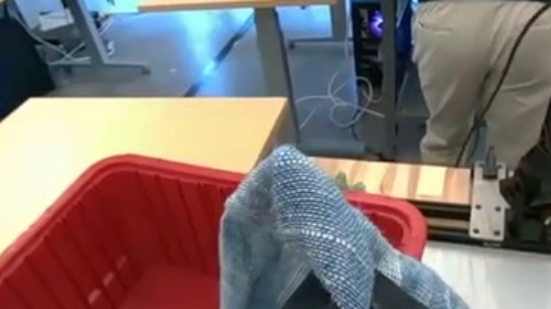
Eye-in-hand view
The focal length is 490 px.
Answer this for the image: pixel (241, 165) closer to the camera than pixel (538, 206)? -> no
What's the length of the vector from pixel (442, 15) to pixel (454, 41)? No need to be exact. -> about 64 mm
Is pixel (454, 41) nearer to the camera than pixel (61, 268), or the other way round? -> pixel (61, 268)
Give me the depth of pixel (483, 5). No need to be exact. -> about 1074 mm
Is pixel (442, 15) in excess of 600 mm from the lens? -> yes
What's the spatial distance between pixel (393, 212) and pixel (538, 206)? No need to be exact. -> about 279 mm
